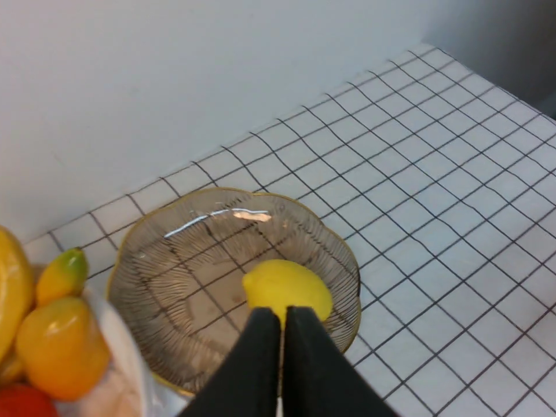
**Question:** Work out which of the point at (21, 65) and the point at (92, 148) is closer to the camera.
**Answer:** The closer one is the point at (21, 65).

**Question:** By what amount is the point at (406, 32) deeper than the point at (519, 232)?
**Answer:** 19.5 cm behind.

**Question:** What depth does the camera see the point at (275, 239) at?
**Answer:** That's 61.1 cm.

